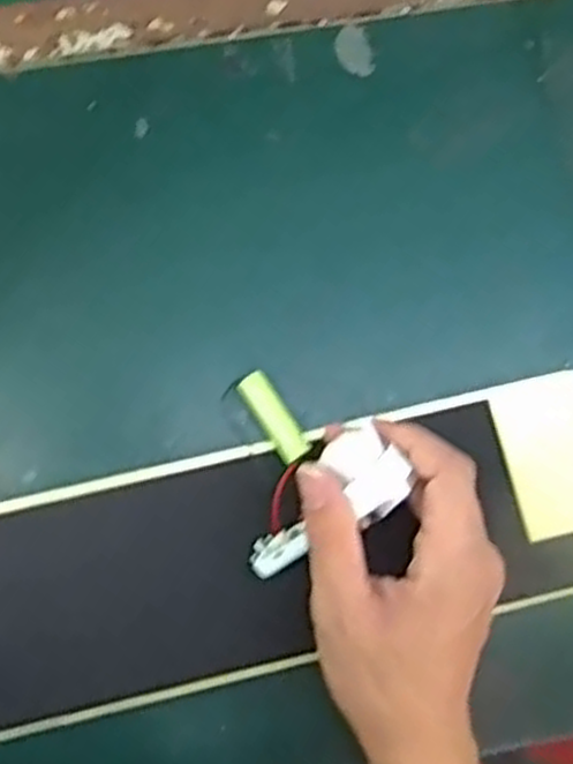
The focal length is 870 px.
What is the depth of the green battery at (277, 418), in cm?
45.4
